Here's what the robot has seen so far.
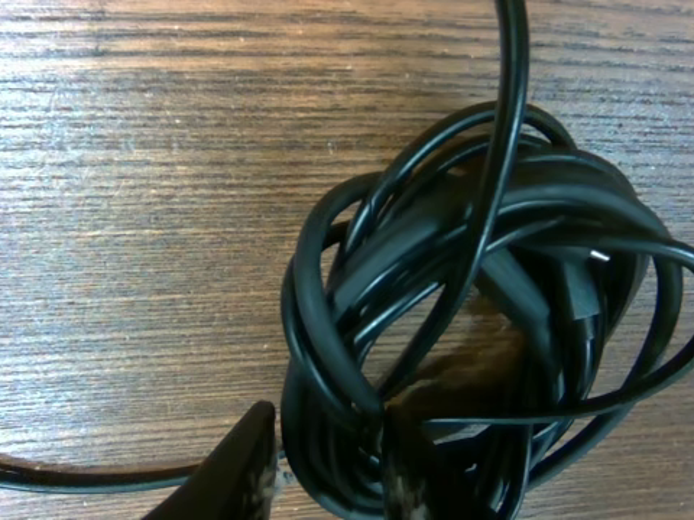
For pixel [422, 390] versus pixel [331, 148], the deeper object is pixel [422, 390].
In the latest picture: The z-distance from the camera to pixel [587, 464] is 13.7 centimeters.
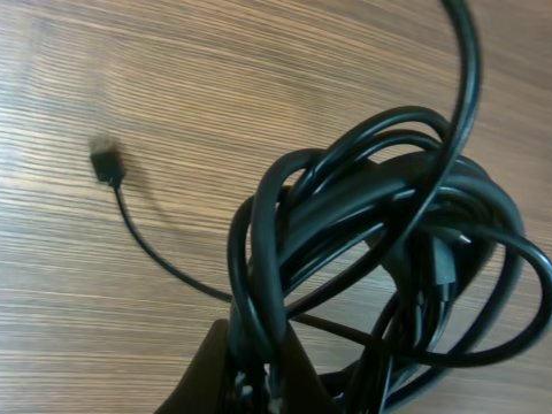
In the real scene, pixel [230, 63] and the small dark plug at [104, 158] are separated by 9.4 centimeters, point to point.
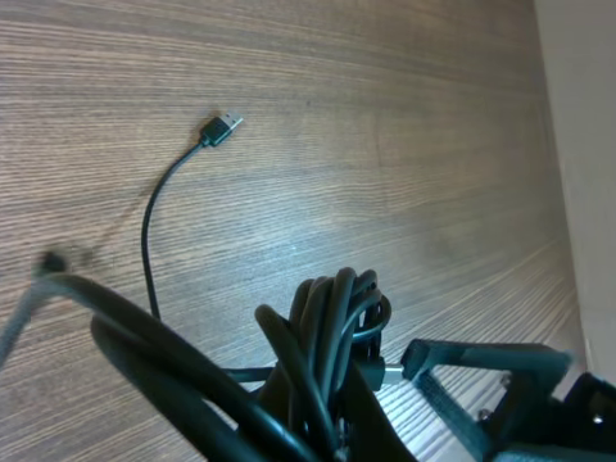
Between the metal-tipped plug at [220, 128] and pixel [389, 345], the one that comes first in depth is the metal-tipped plug at [220, 128].
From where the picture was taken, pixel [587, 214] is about 69.1 centimeters away.
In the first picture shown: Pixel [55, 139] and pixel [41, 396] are 5.9 centimeters apart.
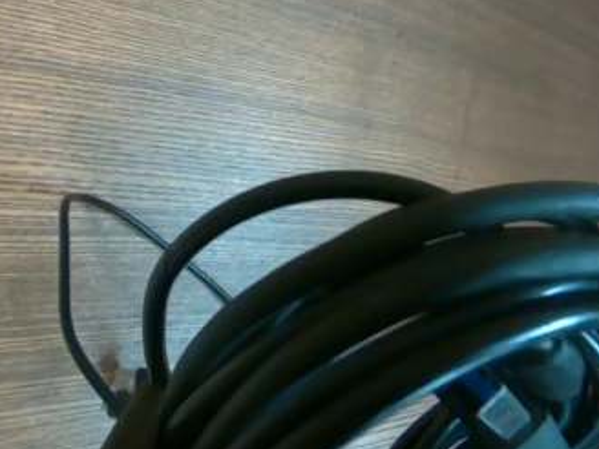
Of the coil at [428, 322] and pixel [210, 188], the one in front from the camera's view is the coil at [428, 322].
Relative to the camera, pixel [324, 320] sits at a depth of 7.9 centimeters.
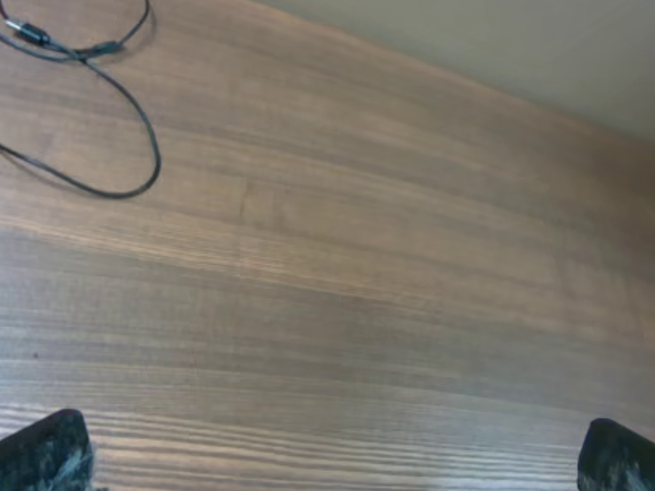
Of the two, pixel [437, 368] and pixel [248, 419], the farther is pixel [437, 368].
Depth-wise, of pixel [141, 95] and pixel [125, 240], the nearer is pixel [125, 240].
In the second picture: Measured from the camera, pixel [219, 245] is 23.0 centimeters away.
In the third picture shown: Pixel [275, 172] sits 32.3 centimeters from the camera.
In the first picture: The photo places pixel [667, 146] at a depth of 11.0 centimeters.
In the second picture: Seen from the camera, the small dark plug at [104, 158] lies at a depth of 20.6 centimeters.
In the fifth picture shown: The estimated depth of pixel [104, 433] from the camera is 32.8 centimeters.
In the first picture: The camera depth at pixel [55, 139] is 8.9 centimeters.
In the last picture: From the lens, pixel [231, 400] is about 36.9 centimeters away.
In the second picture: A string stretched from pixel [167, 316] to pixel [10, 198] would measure 11.0 centimeters.
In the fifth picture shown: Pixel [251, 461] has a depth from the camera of 35.2 centimeters.
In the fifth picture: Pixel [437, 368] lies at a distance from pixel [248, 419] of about 17.6 centimeters.
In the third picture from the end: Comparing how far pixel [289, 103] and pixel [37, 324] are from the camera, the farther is pixel [289, 103].
